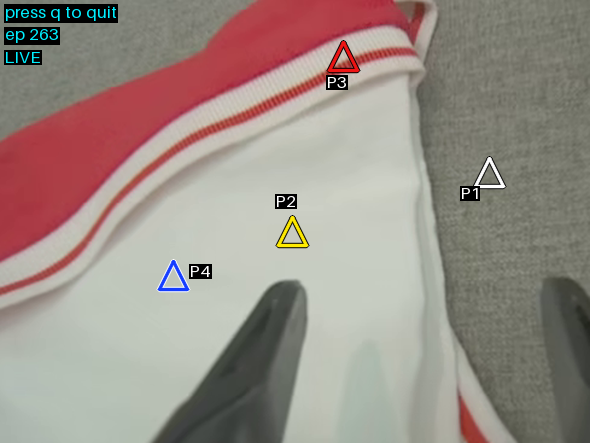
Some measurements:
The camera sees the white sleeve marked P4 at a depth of one hundred fifty-five millimetres.
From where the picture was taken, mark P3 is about one hundred forty-four millimetres away.
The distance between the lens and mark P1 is one hundred thirty-two millimetres.
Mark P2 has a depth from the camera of one hundred forty-five millimetres.
